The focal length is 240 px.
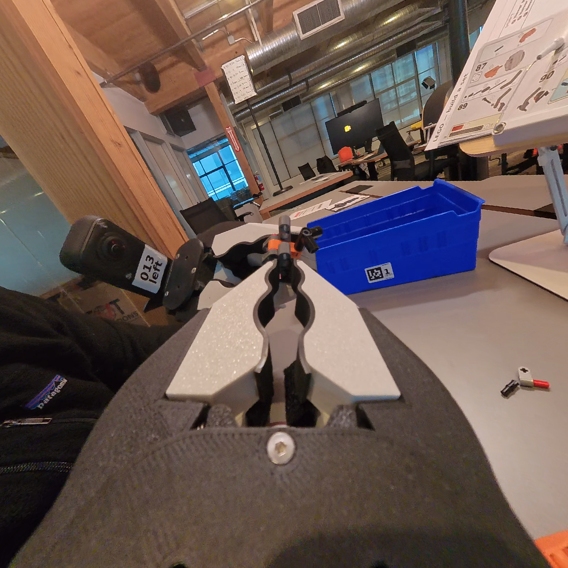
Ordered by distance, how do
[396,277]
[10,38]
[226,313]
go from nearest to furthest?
[226,313] → [396,277] → [10,38]

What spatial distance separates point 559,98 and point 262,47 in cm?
496.1

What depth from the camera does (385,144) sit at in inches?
98.02

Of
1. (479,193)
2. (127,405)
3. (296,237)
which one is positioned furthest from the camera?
(479,193)

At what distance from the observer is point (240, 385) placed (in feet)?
0.22

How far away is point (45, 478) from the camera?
180mm

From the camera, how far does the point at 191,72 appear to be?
13.933ft

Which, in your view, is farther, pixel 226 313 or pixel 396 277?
pixel 396 277

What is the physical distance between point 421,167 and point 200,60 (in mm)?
3998

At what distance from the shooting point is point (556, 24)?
258 mm

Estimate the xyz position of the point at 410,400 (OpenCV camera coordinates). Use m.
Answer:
(0.033, 0.031, 0.063)

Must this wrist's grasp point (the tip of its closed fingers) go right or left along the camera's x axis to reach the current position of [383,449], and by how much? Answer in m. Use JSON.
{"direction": "right", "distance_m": 0.020}

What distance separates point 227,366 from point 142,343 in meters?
0.37

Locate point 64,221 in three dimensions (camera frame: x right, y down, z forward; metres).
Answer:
(-2.078, -0.593, 2.260)

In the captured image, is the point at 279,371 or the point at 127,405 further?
the point at 279,371

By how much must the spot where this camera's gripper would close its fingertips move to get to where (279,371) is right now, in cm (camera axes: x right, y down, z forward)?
(-0.7, 13.6, 17.6)

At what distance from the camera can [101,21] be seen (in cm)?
295.8

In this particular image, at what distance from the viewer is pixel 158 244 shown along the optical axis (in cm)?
60.4

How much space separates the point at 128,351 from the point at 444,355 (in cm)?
40.8

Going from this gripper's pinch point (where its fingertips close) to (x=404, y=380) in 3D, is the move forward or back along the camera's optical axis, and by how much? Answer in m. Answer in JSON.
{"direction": "back", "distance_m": 0.085}

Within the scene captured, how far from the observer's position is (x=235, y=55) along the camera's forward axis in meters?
4.20

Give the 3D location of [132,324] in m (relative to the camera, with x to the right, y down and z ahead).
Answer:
(-0.248, 0.067, 0.389)

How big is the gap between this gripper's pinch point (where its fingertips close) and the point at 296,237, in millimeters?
21

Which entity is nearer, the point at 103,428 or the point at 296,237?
the point at 103,428

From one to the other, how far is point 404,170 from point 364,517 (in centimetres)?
300.0

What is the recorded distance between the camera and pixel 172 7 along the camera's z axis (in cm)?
272.6

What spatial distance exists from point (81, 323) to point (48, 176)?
436mm
